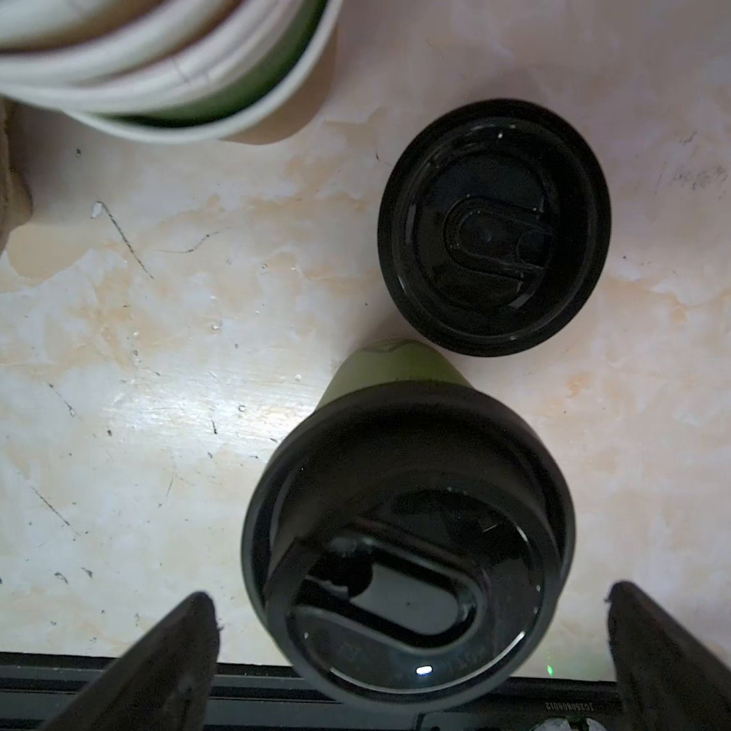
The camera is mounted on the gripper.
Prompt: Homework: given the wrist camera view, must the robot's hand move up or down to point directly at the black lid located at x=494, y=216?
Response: up

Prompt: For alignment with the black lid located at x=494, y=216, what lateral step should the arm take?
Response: right: 33mm

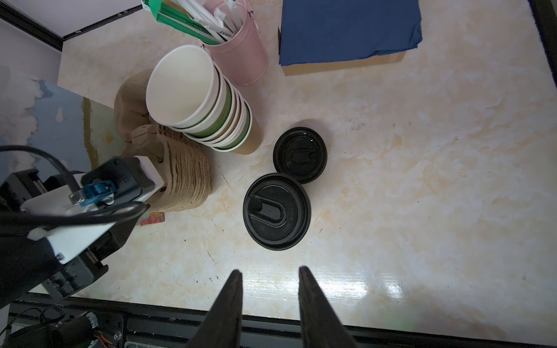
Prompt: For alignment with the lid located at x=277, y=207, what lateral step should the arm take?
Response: right: 5mm

